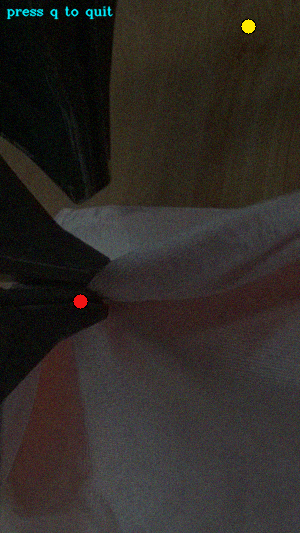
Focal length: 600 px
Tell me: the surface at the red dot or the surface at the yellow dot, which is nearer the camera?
The surface at the red dot.
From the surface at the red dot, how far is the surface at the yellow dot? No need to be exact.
Approximately 22cm.
